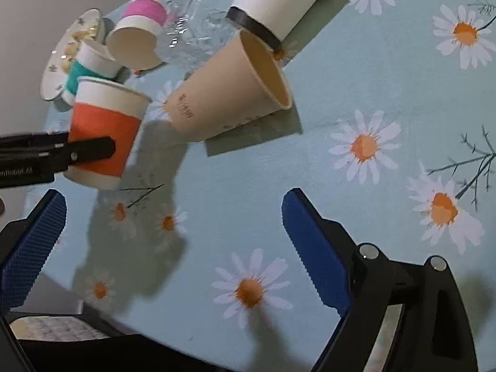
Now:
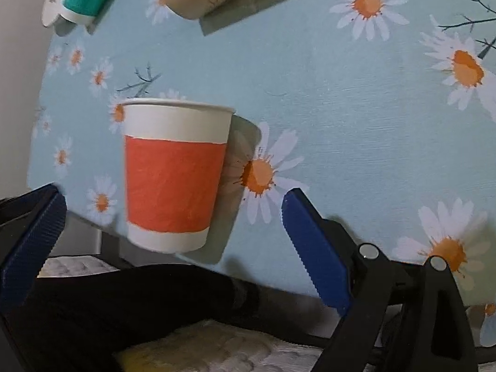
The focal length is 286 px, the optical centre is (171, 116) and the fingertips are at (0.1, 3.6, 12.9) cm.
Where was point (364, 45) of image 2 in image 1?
[356, 187]
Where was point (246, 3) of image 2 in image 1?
[251, 131]
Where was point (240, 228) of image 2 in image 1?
[231, 332]
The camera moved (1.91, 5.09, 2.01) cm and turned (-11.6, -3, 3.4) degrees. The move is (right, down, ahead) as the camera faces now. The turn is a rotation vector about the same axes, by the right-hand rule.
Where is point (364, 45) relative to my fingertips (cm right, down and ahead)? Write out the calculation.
Match in image 1: (356, 187)
Lens distortion: too large to triangulate
Depth ≈ 13.9 cm
Right of the camera ≈ 11.6 cm
Down from the camera ≈ -4.3 cm
From the fingertips = (right, down, depth) - fingertips = (11.6, -4.3, 13.9) - (0.1, 3.6, 12.9) = (11.5, -7.9, 1.0) cm
Is that point where the fingertips would close? no
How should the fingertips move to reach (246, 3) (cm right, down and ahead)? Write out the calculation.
Match in image 1: (251, 131)
Lens distortion: too large to triangulate
Depth ≈ 21.1 cm
Right of the camera ≈ 6.0 cm
Down from the camera ≈ -9.1 cm
From the fingertips = (right, down, depth) - fingertips = (6.0, -9.1, 21.1) - (0.1, 3.6, 12.9) = (5.9, -12.7, 8.2) cm
Is that point where the fingertips would close? no
